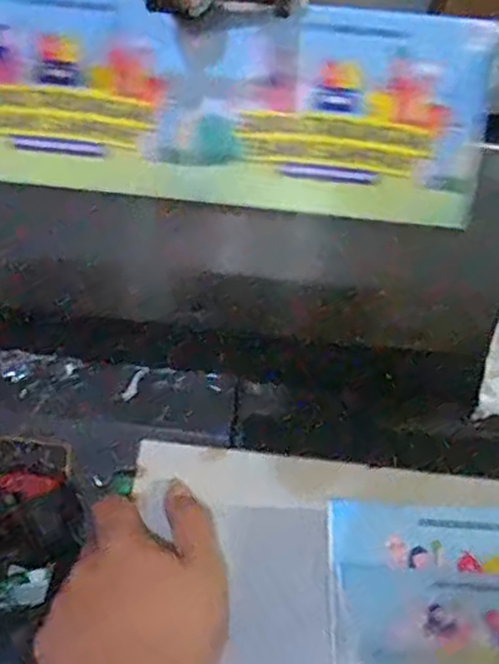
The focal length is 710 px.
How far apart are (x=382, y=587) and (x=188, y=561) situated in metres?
0.100

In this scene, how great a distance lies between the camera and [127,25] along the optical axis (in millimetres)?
380

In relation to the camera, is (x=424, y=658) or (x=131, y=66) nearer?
(x=424, y=658)

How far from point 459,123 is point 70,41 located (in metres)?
0.216

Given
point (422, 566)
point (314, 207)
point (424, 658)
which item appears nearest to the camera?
point (424, 658)

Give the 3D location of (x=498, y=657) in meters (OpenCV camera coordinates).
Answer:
(0.110, 0.143, 0.323)

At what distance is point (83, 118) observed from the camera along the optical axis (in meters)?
0.398

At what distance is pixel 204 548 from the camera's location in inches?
15.15

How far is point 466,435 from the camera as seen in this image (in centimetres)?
53.7

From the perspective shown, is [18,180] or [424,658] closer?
[424,658]

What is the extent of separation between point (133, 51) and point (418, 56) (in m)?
0.153

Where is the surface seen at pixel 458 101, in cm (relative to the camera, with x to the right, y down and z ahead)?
(11.1, -12.3, 38.0)

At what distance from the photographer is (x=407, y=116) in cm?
38.5

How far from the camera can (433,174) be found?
0.395 metres

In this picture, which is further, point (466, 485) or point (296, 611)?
point (466, 485)

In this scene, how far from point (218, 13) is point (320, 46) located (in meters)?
0.058

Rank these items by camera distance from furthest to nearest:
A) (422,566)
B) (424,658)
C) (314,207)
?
(314,207) → (422,566) → (424,658)

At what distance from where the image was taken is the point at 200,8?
376 mm

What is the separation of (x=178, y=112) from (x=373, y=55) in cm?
11.0

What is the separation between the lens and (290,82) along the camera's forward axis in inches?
15.09

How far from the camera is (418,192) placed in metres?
0.398

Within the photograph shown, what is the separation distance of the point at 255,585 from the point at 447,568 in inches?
3.94

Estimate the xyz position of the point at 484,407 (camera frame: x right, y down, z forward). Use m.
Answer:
(0.170, 0.054, 0.524)
